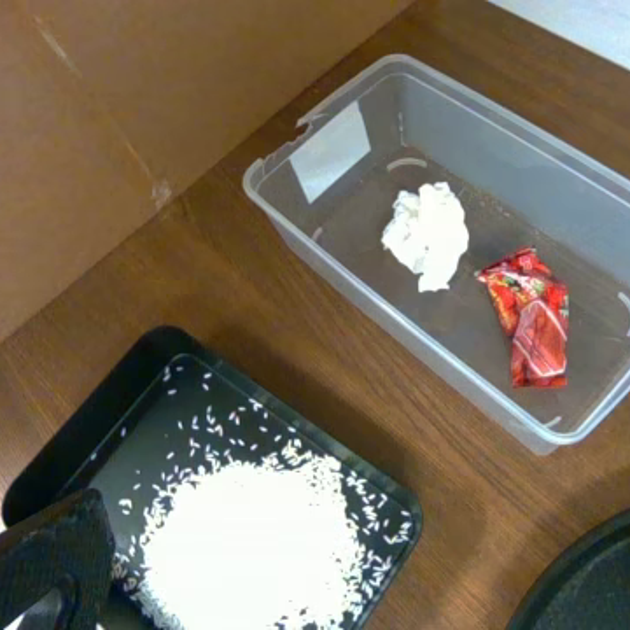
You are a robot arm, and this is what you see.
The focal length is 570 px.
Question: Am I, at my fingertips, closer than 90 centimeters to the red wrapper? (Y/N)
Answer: Y

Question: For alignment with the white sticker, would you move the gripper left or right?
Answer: left

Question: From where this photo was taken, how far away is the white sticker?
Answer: 50.1 centimeters

